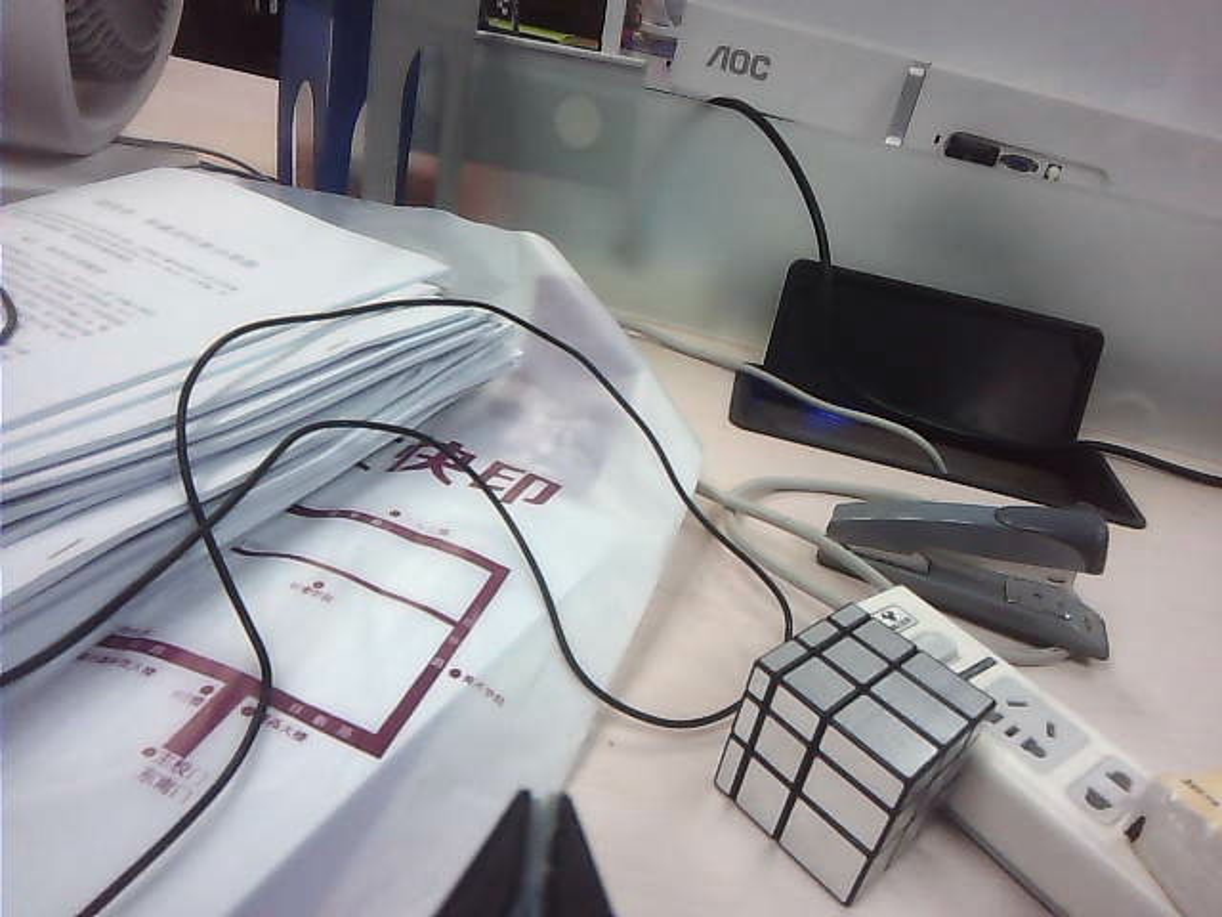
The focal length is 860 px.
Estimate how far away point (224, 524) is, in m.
0.30
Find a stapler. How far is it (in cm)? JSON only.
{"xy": [936, 549], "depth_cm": 41.0}
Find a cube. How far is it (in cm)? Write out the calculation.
Position in the image: (854, 730)
Edge pixels: (772, 836), (909, 643)
Span in the image = sqrt((909 - 772)^2 + (836 - 643)^2) = 237 px
True span: about 7.7 cm
Distance = focal length * true span / span in the image = 860 * 7.7 / 237 = 27.9 cm
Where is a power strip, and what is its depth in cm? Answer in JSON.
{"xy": [1045, 791], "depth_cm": 27.8}
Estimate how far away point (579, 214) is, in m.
0.66
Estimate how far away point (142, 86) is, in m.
0.62
